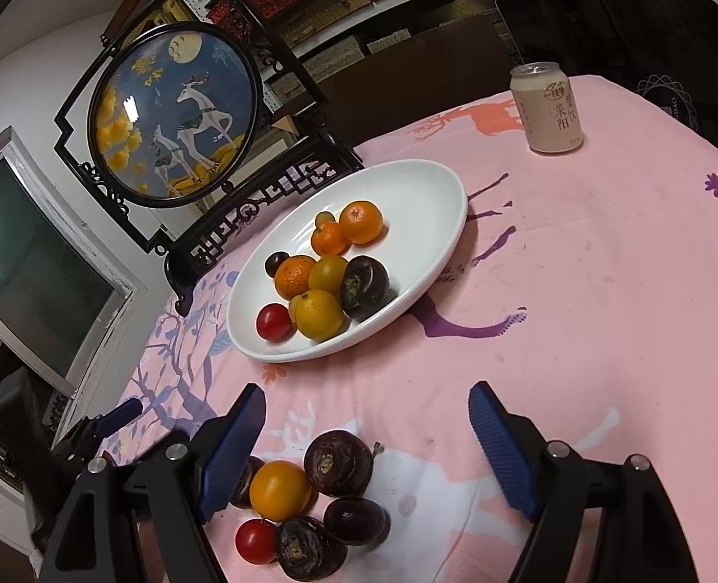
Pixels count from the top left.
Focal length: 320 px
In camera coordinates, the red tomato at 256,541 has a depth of 13.5 cm.
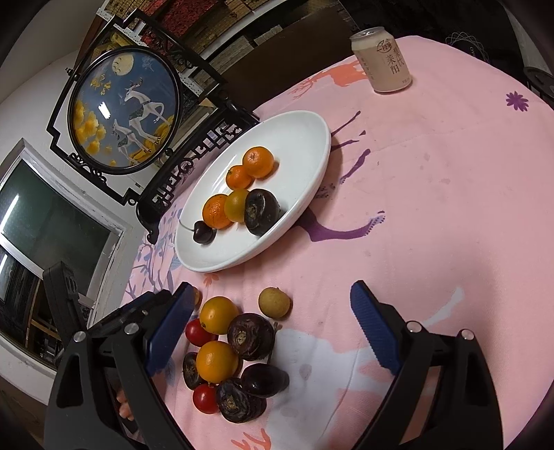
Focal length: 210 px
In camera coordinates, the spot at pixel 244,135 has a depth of 34.3 cm.
